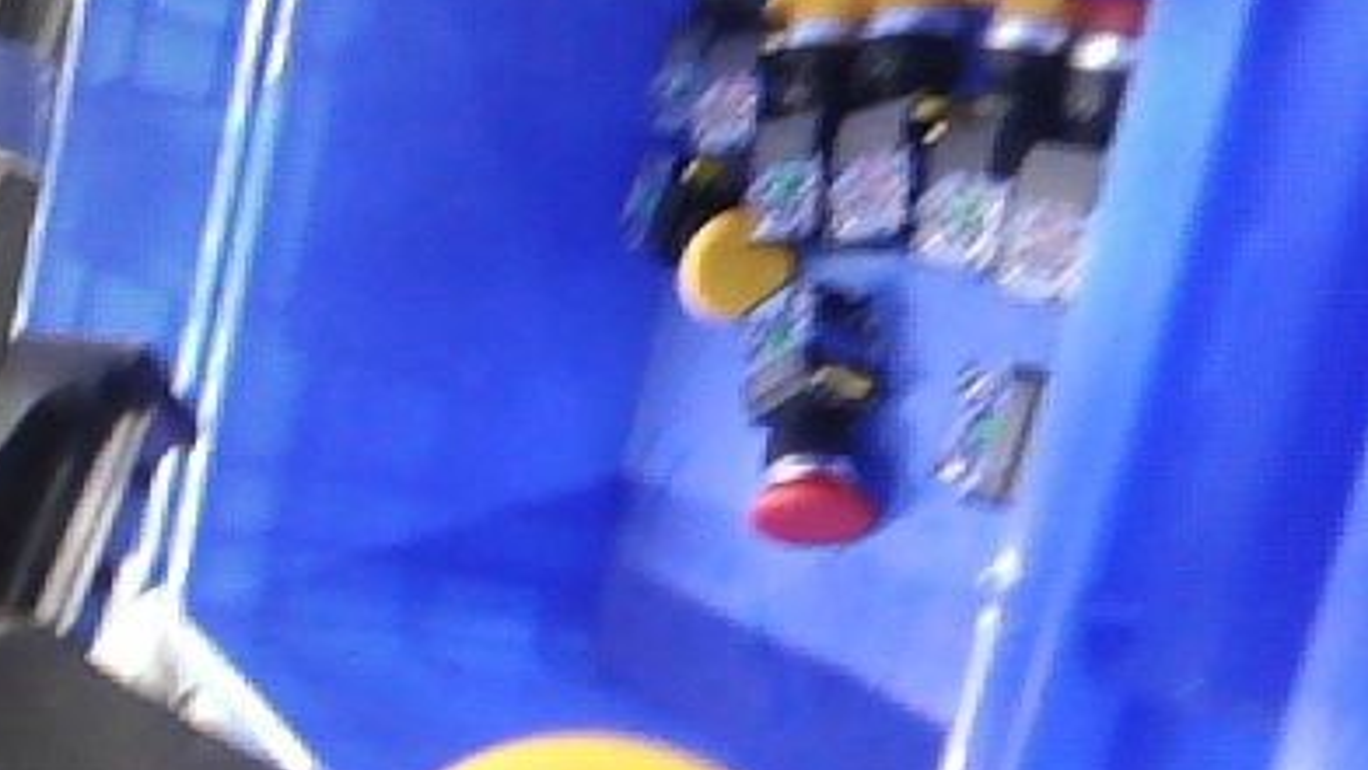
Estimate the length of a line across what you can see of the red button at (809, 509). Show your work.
Actual span ~ 3.7 cm
Endpoints: (753, 509), (876, 509)
Span in the image = 876 - 753 = 123 px
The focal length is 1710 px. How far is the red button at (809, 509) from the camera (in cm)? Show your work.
Distance from the camera = focal length * actual span / span in the image = 1710 * 3.7 / 123 = 51.4 cm
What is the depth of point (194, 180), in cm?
103.9
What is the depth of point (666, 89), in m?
0.62
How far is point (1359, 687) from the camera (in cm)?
17.9
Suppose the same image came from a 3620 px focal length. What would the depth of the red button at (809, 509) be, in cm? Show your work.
Distance from the camera = focal length * actual span / span in the image = 3620 * 3.7 / 123 = 108.9 cm
